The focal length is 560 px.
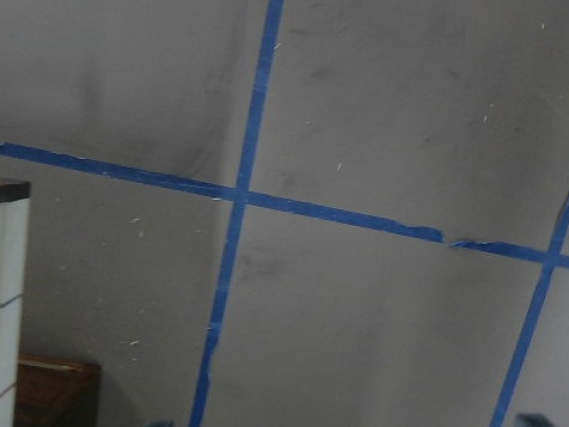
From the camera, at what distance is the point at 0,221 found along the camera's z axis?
0.901ft

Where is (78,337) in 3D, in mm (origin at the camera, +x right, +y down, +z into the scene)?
(-161, 97, 434)

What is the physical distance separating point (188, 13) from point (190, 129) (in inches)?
3.07

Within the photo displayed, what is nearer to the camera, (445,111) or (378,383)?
(445,111)

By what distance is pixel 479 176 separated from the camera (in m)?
0.40

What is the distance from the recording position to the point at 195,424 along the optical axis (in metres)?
0.45

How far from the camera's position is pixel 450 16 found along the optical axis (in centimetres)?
38.0

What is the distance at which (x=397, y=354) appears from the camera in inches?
16.94

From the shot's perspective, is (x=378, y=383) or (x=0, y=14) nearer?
(x=0, y=14)

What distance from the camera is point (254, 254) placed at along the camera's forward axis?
417mm

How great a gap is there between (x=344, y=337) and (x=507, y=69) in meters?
0.23

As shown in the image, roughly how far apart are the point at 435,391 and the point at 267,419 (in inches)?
5.40

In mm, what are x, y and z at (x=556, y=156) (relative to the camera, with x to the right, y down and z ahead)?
(196, -41, 397)

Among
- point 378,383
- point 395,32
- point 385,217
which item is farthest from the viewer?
point 378,383

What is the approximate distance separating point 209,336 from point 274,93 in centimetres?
19.1

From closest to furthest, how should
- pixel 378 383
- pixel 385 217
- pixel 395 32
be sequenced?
pixel 395 32 < pixel 385 217 < pixel 378 383

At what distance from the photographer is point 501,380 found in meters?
0.43

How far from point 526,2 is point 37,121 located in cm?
34.9

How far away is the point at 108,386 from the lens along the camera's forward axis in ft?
1.45

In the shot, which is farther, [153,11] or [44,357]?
[44,357]

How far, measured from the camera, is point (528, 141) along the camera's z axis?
0.40 m

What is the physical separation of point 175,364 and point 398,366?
176 millimetres

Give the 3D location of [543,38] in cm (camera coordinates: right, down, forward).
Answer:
(17.8, -12.0, 38.1)
